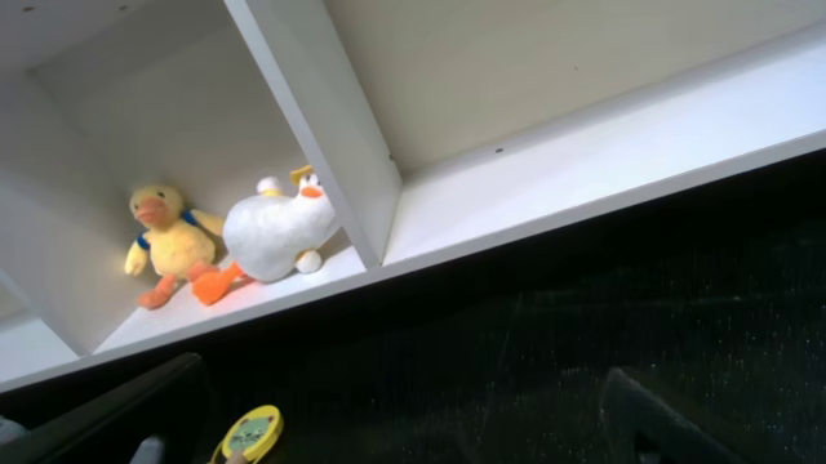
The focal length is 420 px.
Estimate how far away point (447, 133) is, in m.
0.473
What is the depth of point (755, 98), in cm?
32.3
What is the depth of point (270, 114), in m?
0.440
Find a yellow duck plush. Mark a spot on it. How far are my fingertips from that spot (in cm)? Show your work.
Where the fingertips would meet: pixel (412, 365), depth ≈ 9.9 cm
Yellow duck plush: pixel (173, 244), depth ≈ 45.5 cm
Forward = object depth − fingertip depth = 45.5 − 9.9 = 35.6 cm
Right of the fingertips ≈ -25.7 cm
Down from the fingertips ≈ -2.2 cm
Total distance = √(forward² + right² + down²) = √(35.6² + (-25.7)² + (-2.2)²) = 44.0 cm
